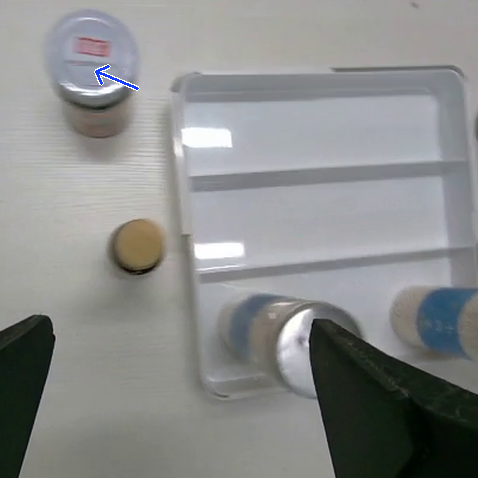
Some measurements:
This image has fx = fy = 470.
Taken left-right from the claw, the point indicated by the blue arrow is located 2.5 in left.
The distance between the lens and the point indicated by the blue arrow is 12.2 in.
